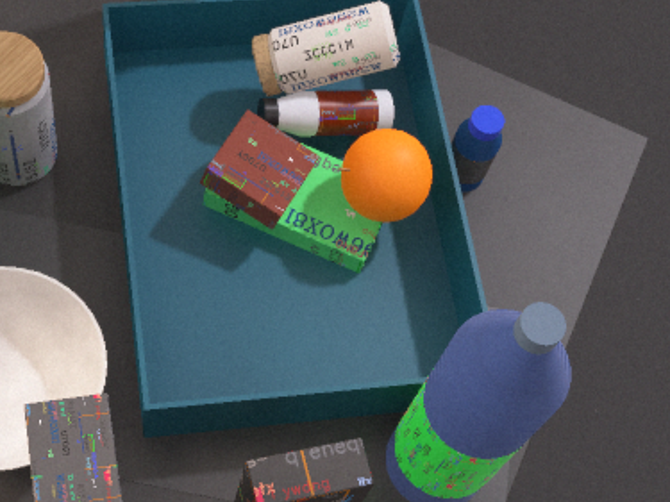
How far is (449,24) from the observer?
2.265 m

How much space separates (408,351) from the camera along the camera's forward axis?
1.113 metres

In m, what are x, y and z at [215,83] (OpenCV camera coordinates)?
(-0.118, -0.164, 1.209)

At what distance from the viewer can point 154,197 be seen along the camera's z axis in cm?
114.4

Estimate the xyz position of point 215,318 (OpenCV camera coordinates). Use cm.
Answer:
(-10.8, 6.1, 109.9)

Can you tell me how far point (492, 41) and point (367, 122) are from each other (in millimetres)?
1153

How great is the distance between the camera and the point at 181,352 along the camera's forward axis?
1080 millimetres

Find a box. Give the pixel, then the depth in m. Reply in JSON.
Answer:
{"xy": [259, 168], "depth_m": 1.099}

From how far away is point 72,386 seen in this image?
103.9 cm

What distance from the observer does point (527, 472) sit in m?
1.909

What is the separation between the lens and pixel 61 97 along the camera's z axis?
118.1cm

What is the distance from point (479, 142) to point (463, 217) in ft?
0.253

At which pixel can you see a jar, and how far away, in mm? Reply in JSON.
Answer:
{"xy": [326, 49], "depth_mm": 1121}

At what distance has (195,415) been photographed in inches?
39.73
